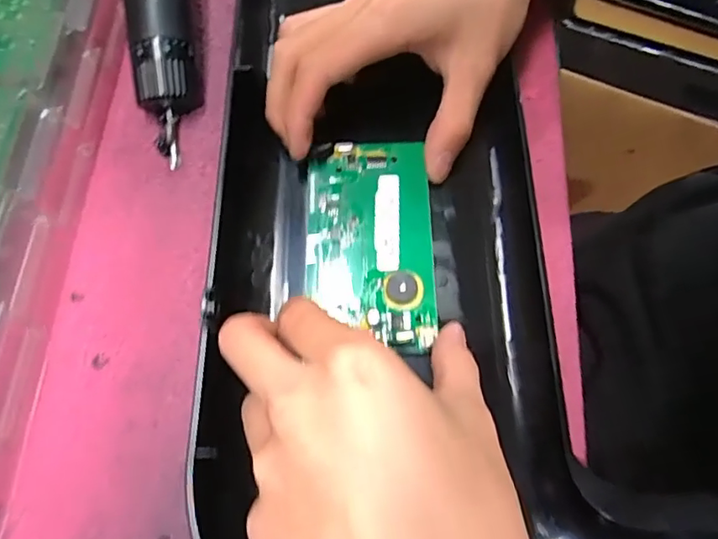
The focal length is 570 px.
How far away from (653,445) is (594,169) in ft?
1.261

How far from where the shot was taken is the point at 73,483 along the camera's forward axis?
250 millimetres

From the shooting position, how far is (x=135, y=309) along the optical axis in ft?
0.897

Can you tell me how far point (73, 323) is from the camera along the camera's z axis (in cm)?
27.4

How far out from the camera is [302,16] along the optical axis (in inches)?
10.91

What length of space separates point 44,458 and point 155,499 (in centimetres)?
5.4

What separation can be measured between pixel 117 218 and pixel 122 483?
12.6cm

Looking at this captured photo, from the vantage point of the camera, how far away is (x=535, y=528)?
22.6cm

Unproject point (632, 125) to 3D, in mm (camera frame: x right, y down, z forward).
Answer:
(313, -164, 632)

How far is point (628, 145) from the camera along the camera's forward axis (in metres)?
0.643

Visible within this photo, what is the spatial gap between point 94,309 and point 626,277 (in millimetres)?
362

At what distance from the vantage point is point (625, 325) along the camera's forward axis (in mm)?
418

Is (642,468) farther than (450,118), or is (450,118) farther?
(642,468)

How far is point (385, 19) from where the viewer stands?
247 mm

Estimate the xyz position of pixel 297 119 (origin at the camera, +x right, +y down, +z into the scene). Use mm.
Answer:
(-29, -72, 269)

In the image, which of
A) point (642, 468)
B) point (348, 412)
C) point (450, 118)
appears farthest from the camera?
point (642, 468)

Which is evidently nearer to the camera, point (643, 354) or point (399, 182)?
point (399, 182)

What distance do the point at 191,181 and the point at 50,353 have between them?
0.105 m

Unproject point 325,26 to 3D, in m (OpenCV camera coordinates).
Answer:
(-0.016, -0.116, 0.265)

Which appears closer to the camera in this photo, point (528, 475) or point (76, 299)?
point (528, 475)

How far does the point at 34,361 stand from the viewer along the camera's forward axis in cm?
26.9

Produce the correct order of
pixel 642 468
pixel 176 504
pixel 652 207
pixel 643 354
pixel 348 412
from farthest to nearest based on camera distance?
pixel 652 207 → pixel 643 354 → pixel 642 468 → pixel 176 504 → pixel 348 412

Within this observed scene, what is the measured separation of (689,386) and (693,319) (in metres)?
0.048
